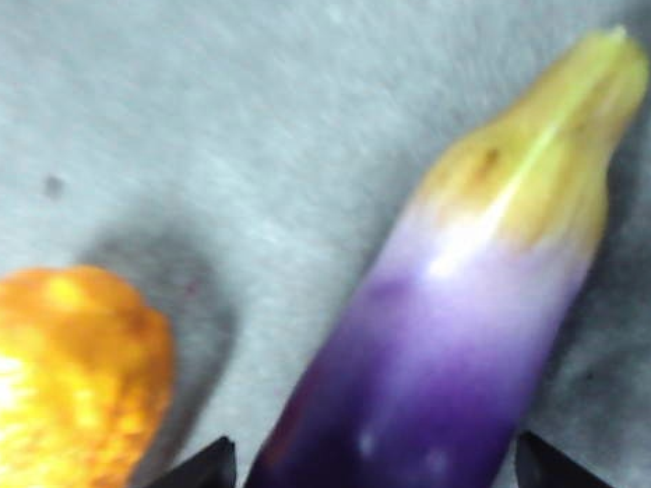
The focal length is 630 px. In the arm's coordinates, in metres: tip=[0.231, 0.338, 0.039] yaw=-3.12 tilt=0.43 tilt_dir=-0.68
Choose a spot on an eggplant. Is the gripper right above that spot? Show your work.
Eggplant: pixel (405, 448)
Going straight down, the gripper lands at: (379, 455)
Error right in the picture ≈ 0.012 m
Error up in the picture ≈ 0.011 m
Picture right, in the arm's axes = (cos(yaw), sin(yaw)) = (cos(-3.12), sin(-3.12)) = (-1.000, -0.022)
Picture up, in the arm's axes = (-sin(yaw), cos(yaw)) = (0.022, -1.000)
Move = error right · picture right + error up · picture up = 0.012 · (-1.000, -0.022) + 0.011 · (0.022, -1.000) = (-0.012, -0.011) m
Goal = tip + move = (0.231, 0.338) + (-0.012, -0.011) = (0.219, 0.327) m
Length of the move = √((-0.012)² + (-0.011)²) = 0.016 m
Lined up (within 0.02 m)? 0.016 < 0.02, so yes
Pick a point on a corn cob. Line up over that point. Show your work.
Corn cob: pixel (30, 434)
Going straight down, the gripper lands at: (379, 455)
Error right in the picture ≈ -0.062 m
Error up in the picture ≈ 0.005 m
Picture right, in the arm's axes = (cos(yaw), sin(yaw)) = (cos(-3.12), sin(-3.12)) = (-1.000, -0.022)
Picture up, in the arm's axes = (-sin(yaw), cos(yaw)) = (0.022, -1.000)
Move = error right · picture right + error up · picture up = -0.062 · (-1.000, -0.022) + 0.005 · (0.022, -1.000) = (0.062, -0.004) m
Goal = tip + move = (0.231, 0.338) + (0.062, -0.004) = (0.293, 0.334) m
Length of the move = √(0.062² + (-0.004)²) = 0.062 m
Lined up to begin with (within 0.02 m)? 0.062 ≥ 0.02, so no
